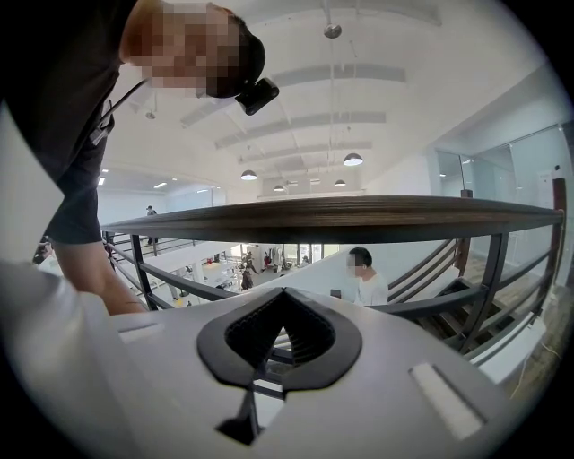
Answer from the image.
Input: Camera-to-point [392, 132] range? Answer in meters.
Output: about 2.08 meters
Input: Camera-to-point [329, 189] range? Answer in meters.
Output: about 5.43 meters
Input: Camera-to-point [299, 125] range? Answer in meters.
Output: about 2.62 meters
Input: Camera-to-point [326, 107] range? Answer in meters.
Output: about 2.15 meters
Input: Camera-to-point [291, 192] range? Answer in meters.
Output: about 5.82 meters
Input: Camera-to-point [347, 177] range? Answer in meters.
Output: about 5.11 meters
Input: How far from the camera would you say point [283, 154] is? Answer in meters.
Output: about 3.84 meters
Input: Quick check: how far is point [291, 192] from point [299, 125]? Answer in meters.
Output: about 3.29 meters
